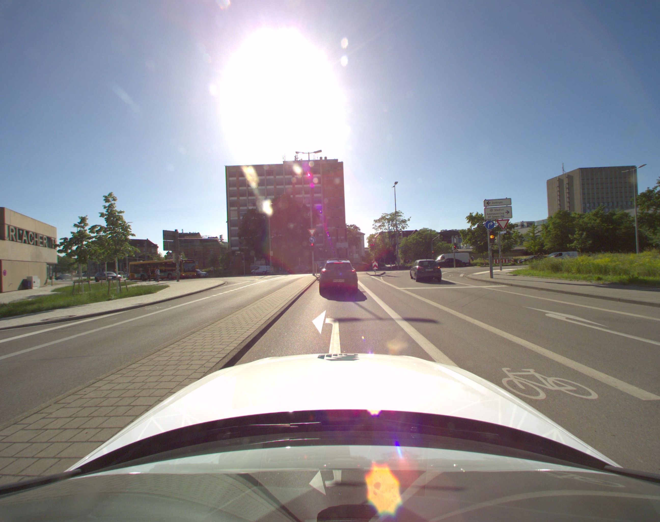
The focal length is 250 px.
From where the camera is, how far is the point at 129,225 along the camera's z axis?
15.3 m

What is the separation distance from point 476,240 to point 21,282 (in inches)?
2764

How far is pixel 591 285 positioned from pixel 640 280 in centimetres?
157

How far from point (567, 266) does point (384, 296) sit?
43.3ft

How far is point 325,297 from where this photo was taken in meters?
10.3

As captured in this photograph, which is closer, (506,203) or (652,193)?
(506,203)

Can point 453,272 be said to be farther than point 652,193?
No

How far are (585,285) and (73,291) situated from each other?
3444cm

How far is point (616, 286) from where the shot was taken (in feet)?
33.7

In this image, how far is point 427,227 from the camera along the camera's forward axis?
5715cm

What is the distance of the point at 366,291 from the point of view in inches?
480

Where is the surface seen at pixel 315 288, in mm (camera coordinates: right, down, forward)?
(-1061, 1571, 13713)

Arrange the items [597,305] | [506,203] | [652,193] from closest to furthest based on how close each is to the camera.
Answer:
[597,305] < [506,203] < [652,193]

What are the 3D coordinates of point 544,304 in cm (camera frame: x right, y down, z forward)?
(685, 143, 806)

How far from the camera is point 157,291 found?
16640mm

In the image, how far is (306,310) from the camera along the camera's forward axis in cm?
767

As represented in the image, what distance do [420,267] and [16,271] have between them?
3666 cm

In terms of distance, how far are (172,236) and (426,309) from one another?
103ft

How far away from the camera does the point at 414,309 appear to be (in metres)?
7.61

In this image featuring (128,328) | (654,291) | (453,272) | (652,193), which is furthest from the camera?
(652,193)

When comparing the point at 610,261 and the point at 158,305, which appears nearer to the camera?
the point at 158,305

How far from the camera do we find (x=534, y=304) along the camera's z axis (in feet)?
26.0

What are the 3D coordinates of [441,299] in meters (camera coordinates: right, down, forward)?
(4.09, 1.50, 9.48)
